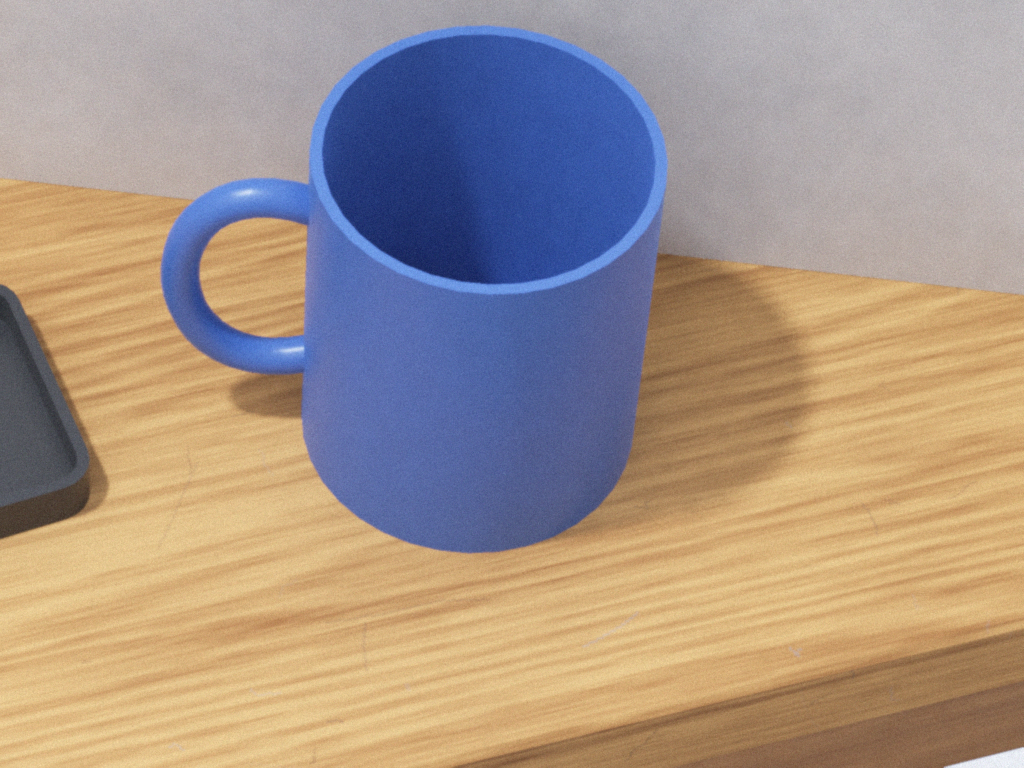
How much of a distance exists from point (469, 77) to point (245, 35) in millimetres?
69

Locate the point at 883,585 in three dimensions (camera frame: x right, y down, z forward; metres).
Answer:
(0.096, 0.052, 1.091)

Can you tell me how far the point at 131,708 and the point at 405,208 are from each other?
153 millimetres

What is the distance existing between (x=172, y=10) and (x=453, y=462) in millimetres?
144

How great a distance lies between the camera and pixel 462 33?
106.1 cm

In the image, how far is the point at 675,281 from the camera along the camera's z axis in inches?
45.33

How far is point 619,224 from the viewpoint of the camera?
42.73 inches

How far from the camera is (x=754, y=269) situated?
1.156m

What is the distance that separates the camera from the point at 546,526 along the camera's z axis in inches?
42.90

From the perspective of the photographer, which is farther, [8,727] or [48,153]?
[48,153]

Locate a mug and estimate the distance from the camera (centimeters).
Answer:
(439, 359), 103.0 centimeters

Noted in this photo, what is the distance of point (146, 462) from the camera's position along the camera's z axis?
110.2 centimetres

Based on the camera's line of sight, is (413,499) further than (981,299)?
No

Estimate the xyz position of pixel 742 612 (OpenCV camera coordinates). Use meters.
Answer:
(0.059, 0.059, 1.083)

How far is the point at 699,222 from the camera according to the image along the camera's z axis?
114.5 cm

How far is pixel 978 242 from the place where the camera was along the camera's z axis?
1.140m

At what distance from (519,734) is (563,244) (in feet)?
0.451
